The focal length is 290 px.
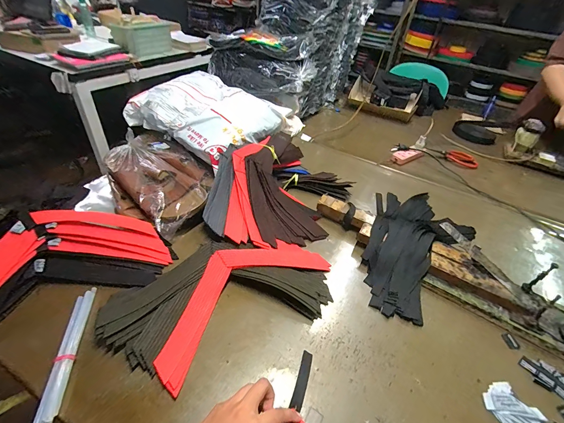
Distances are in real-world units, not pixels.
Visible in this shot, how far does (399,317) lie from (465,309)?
0.134m

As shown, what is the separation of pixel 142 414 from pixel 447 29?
277.7 cm

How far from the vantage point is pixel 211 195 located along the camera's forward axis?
594 millimetres

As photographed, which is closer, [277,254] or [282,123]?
[277,254]

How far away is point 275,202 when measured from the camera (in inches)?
24.00

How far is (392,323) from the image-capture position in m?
0.495

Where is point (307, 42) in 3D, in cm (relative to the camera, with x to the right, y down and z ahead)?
(6.8, -45.4, 76.8)

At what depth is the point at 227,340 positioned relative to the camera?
17.47 inches

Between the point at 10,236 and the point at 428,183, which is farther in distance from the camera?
the point at 428,183

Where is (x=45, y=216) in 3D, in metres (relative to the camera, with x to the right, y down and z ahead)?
(-0.420, 0.009, 0.509)

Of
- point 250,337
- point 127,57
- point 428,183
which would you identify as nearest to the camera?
point 250,337

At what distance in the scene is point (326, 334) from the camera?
1.540ft

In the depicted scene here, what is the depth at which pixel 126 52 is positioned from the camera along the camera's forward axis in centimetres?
136.8

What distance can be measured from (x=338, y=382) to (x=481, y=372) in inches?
9.14

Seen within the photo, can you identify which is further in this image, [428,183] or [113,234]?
[428,183]

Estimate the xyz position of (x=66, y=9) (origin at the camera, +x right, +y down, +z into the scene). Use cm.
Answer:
(-117.8, -110.9, 157.2)

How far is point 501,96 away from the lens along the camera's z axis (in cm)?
217.1

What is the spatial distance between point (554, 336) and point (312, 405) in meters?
0.431

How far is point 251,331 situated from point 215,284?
0.323ft

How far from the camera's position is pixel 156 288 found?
18.91 inches

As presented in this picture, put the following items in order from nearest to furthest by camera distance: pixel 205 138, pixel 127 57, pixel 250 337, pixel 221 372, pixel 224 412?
pixel 224 412, pixel 221 372, pixel 250 337, pixel 205 138, pixel 127 57

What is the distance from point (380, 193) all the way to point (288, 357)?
19.84 inches

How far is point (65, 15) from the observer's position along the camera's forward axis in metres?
1.586
